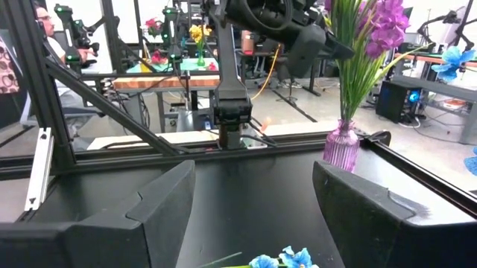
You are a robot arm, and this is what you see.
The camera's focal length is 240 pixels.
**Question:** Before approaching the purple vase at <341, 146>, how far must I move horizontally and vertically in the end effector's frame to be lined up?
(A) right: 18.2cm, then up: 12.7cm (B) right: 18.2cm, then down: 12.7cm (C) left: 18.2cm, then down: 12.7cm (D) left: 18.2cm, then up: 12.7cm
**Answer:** B

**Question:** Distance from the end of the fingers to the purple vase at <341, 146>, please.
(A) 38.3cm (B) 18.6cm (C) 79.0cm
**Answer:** A

